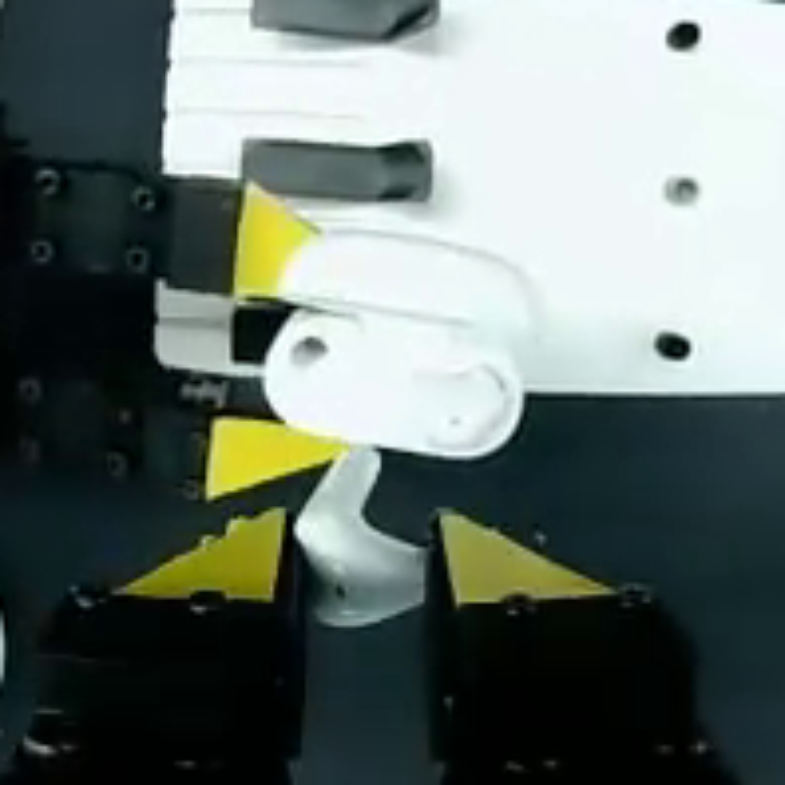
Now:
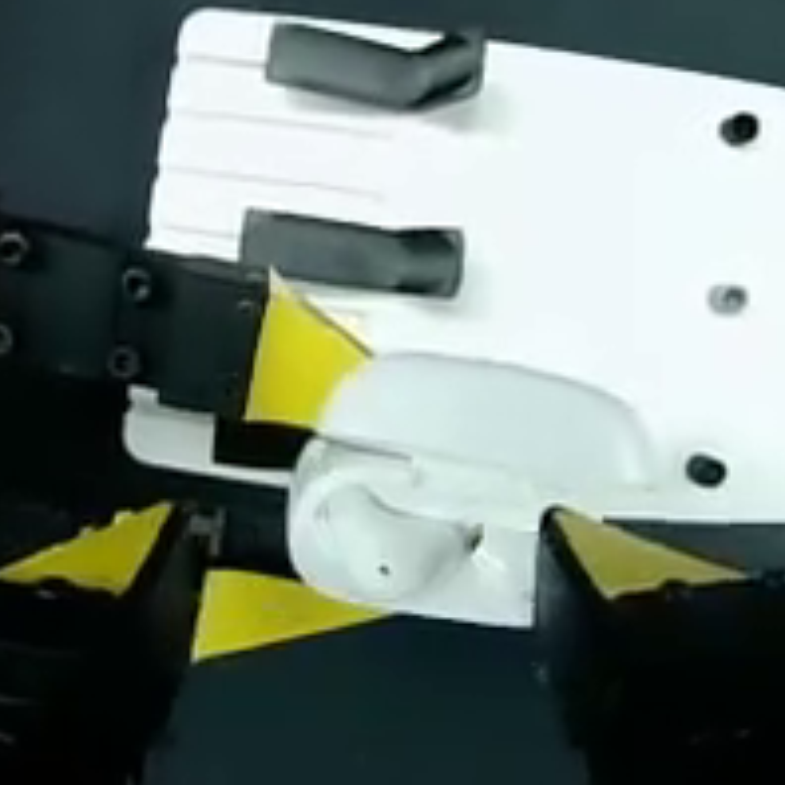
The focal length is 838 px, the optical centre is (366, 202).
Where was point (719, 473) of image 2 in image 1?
[684, 349]
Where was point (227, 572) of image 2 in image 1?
[229, 420]
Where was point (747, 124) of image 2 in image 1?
[689, 32]
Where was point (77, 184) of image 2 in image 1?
[97, 128]
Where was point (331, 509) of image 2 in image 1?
[300, 362]
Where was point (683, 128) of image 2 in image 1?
[632, 40]
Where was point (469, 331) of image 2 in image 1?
[441, 226]
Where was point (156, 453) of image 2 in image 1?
[186, 358]
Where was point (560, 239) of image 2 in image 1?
[524, 145]
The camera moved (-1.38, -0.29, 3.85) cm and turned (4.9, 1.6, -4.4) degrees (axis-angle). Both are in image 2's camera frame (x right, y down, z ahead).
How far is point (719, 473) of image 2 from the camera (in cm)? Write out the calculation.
Match in image 1: (684, 349)
Lens distortion: too large to triangulate
Estimated depth ≈ 26.1 cm
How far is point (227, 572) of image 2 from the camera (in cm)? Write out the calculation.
Match in image 1: (229, 420)
Lens distortion: too large to triangulate
Estimated depth ≈ 12.1 cm
